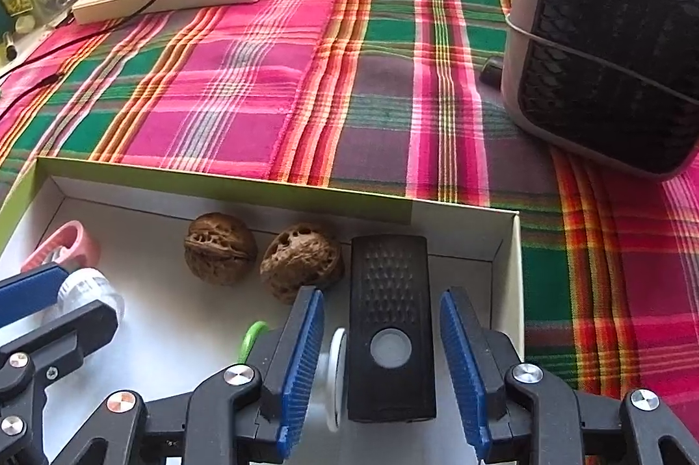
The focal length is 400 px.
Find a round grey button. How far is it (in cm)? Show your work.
Pixel: (389, 347)
Edge pixels: (370, 348), (411, 348)
Apparent size = 411 - 370 = 41 px
Physical size: about 1.3 cm
Distance = focal length * physical size / apparent size = 400 * 1.3 / 41 = 12.7 cm
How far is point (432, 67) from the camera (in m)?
0.242
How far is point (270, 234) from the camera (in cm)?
15.9
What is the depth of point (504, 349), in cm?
8.9
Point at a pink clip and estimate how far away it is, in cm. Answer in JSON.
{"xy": [68, 247], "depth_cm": 14.8}
